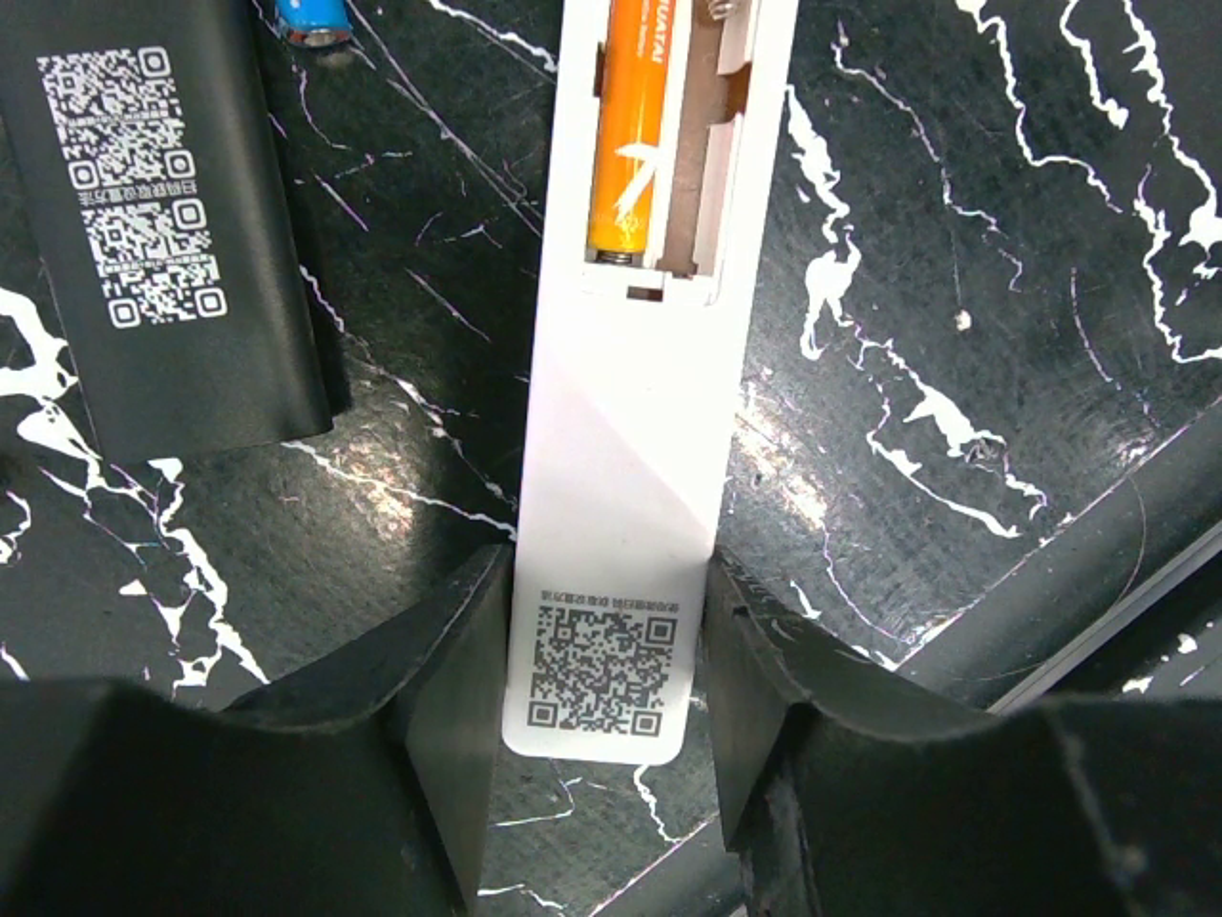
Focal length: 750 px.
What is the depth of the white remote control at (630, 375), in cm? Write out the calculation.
Real size ~ 3.5 cm
Edges: (531, 367), (738, 385)
Size in pixels = sqrt((738 - 531)**2 + (385 - 367)**2) = 208 px
Depth = focal length * real size / size in pixels = 750 * 3.5 / 208 = 12.6 cm
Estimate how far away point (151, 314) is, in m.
0.120
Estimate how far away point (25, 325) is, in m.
0.132
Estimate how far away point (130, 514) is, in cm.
14.2
